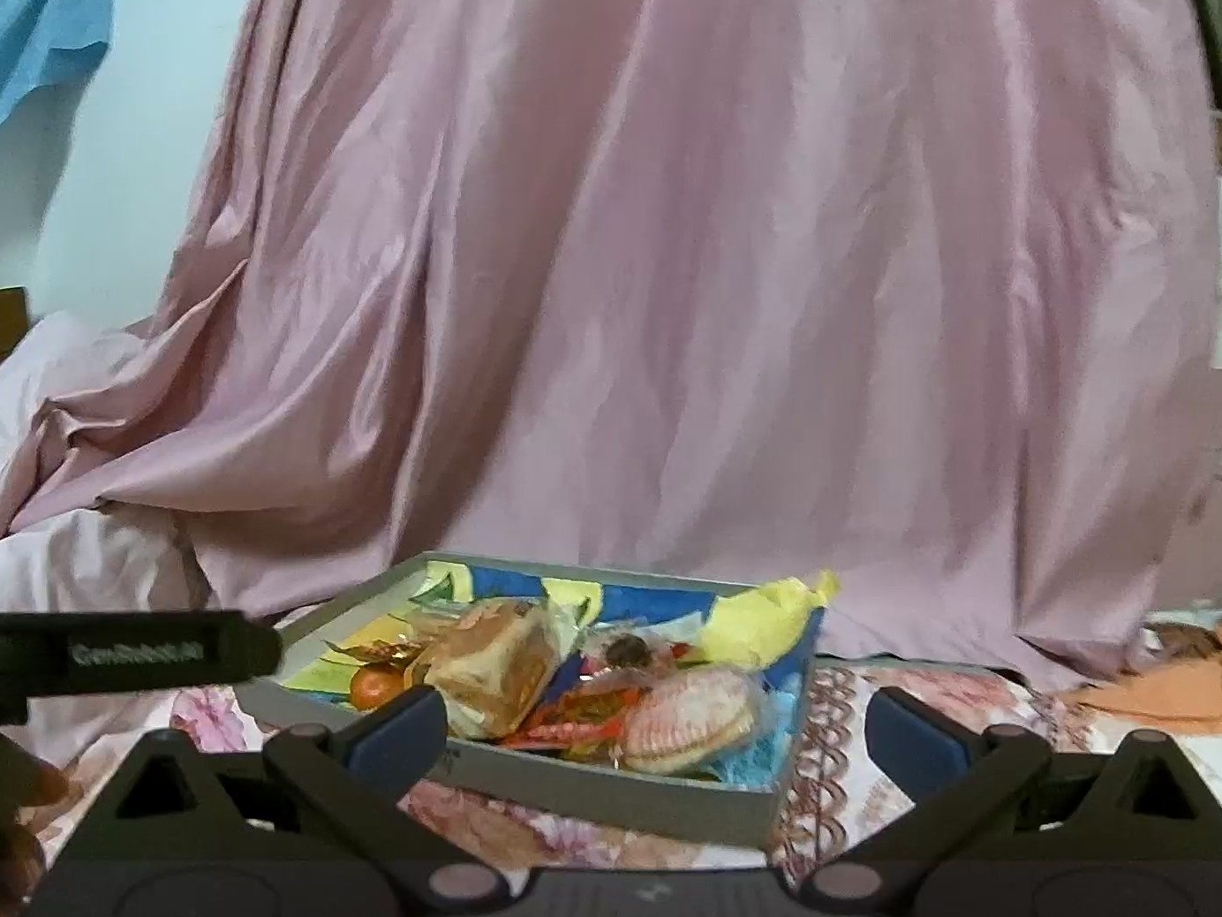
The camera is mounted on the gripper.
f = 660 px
If the picture were mirrored horizontally, on which side of the round pink wafer @ (691, 722) would the wrapped sandwich cake @ (492, 668) show up, left or right? Right
Which side of the round pink wafer @ (691, 722) is the wrapped sandwich cake @ (492, 668) on, right or left? Left
